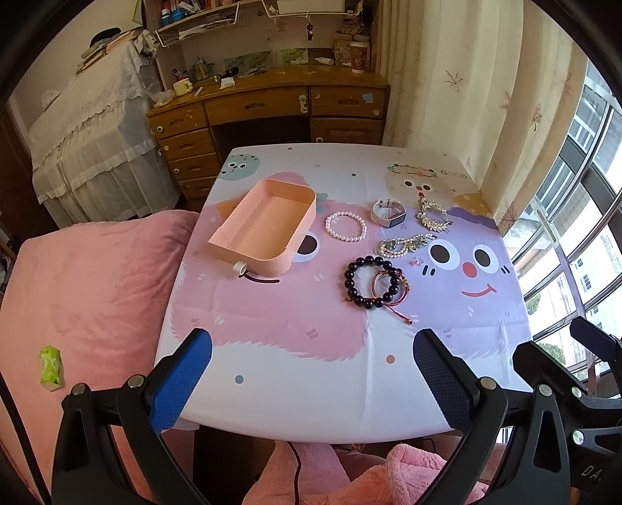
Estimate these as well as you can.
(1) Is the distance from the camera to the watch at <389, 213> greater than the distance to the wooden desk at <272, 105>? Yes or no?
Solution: no
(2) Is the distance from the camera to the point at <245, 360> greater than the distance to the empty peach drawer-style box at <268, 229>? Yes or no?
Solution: no
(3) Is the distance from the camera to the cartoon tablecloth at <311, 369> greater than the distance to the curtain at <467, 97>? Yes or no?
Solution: no
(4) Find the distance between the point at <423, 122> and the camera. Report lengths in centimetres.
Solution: 54.0 centimetres
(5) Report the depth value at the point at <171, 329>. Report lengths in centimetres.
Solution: 34.2 centimetres
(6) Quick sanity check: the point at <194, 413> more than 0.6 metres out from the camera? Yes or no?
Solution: no
